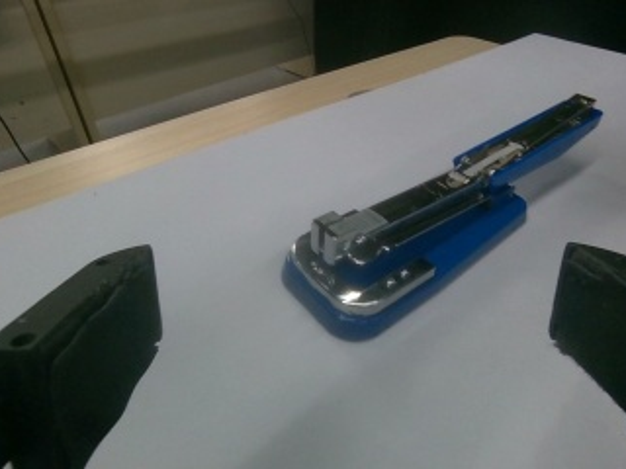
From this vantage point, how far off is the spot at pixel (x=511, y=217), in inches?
8.6 inches
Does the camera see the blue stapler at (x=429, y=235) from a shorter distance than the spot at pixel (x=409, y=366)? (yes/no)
no
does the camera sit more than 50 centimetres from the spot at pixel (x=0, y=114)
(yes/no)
yes
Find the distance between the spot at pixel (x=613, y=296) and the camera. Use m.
0.075 metres
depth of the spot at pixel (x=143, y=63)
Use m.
1.316 metres
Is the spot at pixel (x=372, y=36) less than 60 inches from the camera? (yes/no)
yes
